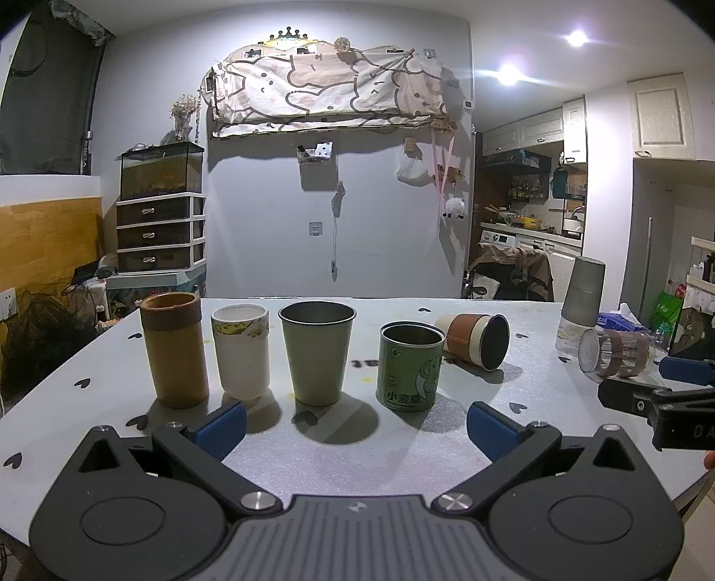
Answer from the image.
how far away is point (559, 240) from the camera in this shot 205.8 cm.
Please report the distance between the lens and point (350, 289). That's 139.7 cm.
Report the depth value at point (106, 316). It's roughly 97.7 cm from the lens.
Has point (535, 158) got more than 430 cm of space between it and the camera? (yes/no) no
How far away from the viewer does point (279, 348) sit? Its depth is about 51.2 cm.
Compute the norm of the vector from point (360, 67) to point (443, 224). Around 76.3 cm.
